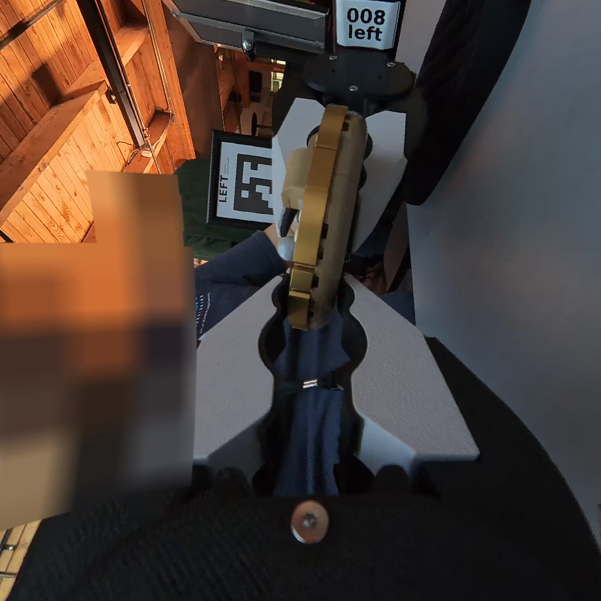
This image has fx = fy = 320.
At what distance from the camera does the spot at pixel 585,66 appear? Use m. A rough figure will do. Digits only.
0.13
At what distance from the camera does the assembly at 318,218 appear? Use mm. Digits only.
105
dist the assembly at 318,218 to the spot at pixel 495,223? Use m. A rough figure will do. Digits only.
0.14
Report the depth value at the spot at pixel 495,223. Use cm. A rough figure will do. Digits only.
18
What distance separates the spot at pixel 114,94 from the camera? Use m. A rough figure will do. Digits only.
3.81
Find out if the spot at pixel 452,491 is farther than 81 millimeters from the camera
No.
